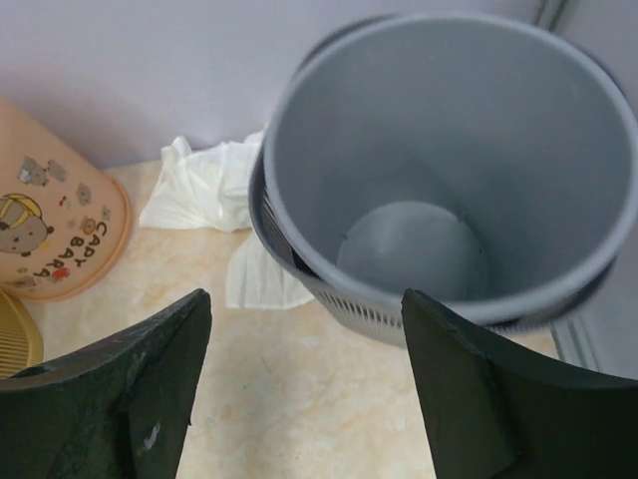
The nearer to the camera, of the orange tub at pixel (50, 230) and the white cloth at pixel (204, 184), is the orange tub.
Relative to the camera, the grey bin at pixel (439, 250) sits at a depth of 0.52 m.
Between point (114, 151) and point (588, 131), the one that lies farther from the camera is point (114, 151).
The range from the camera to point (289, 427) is 0.49 m.
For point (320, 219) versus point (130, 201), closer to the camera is point (320, 219).
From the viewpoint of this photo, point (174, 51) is 0.51 m away.
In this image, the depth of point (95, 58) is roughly 0.51 m.
